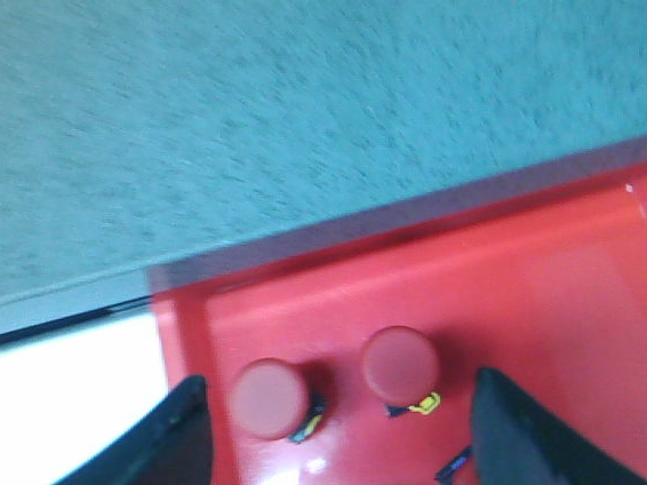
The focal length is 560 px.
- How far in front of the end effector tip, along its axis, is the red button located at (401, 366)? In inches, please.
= 5.4
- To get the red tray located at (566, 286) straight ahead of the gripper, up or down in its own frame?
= down
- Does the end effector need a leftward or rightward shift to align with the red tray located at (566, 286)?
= right
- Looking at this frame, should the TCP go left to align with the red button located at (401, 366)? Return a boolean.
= false
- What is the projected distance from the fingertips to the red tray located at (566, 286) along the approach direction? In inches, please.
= 8.8
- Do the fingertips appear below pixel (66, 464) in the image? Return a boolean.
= false
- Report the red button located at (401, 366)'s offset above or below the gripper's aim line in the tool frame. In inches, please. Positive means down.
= 2.8
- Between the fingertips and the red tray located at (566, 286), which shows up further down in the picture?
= the fingertips
